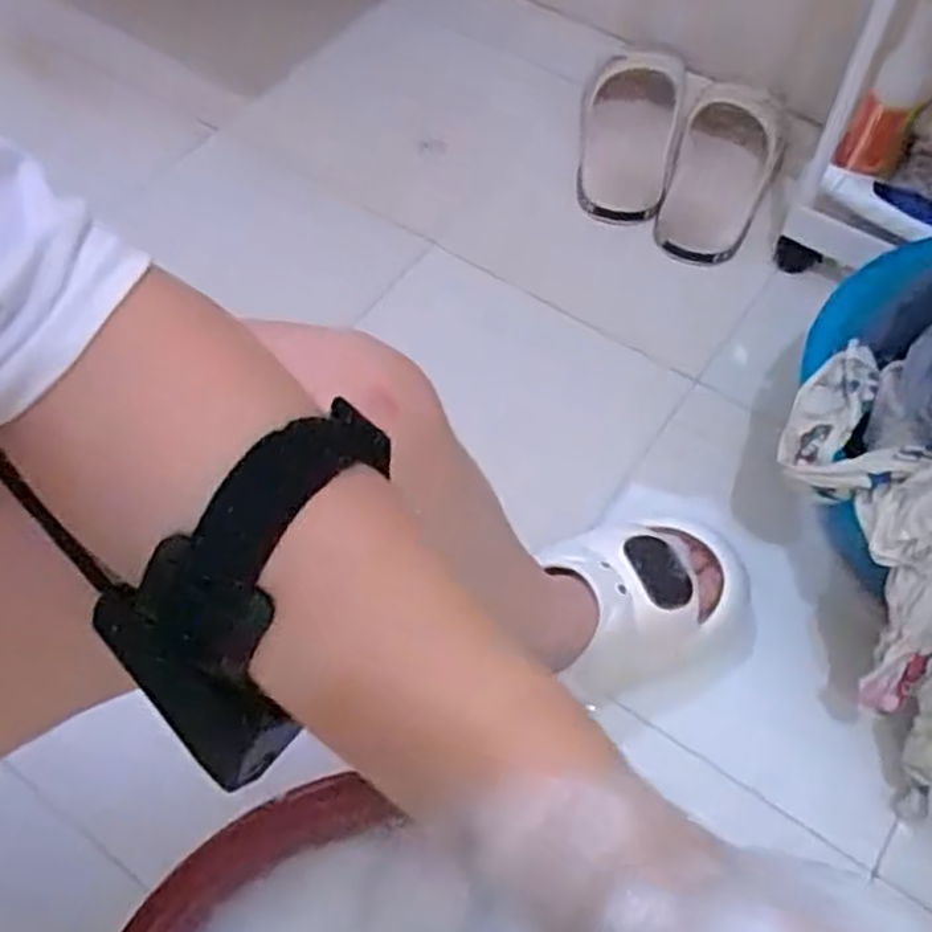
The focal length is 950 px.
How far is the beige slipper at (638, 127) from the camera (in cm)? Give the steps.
Edges: (641, 51), (612, 223)
Actual span across the view ≈ 18.7 cm
Span in the image = √((641 − 612)² + (223 − 51)²) = 174 px
Depth = focal length × actual span ÷ span in the image = 950 × 18.7 ÷ 174 = 102.1 cm
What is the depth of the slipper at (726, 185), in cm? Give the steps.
Edges: (748, 87), (695, 264)
Actual span across the view ≈ 19.4 cm
Span in the image = √((748 − 695)² + (264 − 87)²) = 185 px
Depth = focal length × actual span ÷ span in the image = 950 × 19.4 ÷ 185 = 99.6 cm
